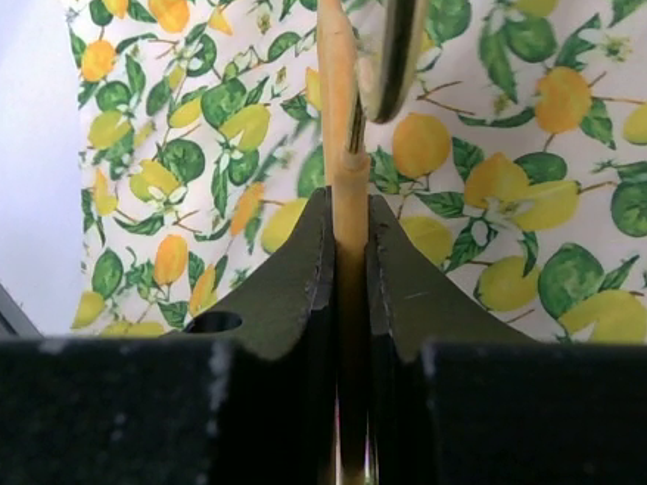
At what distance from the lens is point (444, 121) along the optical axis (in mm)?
204

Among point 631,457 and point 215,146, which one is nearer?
point 631,457

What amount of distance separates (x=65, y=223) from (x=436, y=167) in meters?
0.20

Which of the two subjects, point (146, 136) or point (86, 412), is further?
point (146, 136)

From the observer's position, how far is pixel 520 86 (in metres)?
0.19

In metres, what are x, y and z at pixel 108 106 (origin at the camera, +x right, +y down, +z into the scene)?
(-0.105, -0.067, 0.283)

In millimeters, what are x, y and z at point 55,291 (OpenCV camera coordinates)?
(-133, 24, 293)

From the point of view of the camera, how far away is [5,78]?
0.35 m

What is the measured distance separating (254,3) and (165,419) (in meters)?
0.25

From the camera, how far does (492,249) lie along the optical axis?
192 millimetres

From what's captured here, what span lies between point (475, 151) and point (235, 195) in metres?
0.10

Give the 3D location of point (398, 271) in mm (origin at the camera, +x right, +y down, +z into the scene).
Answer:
(13, 5, 98)

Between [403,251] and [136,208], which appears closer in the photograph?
[403,251]

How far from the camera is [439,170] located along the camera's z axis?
20.4 cm

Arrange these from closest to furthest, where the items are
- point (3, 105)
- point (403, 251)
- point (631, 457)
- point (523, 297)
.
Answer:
point (631, 457)
point (403, 251)
point (523, 297)
point (3, 105)

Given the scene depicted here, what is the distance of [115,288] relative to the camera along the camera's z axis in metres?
0.27

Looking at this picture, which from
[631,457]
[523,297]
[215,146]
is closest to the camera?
[631,457]

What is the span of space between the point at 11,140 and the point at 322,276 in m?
0.30

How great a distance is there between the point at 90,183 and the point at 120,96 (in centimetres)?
4.4

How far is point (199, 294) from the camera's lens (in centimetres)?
23.9

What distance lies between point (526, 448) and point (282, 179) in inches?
8.08

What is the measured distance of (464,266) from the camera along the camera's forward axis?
0.639 ft

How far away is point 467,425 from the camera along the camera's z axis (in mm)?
38
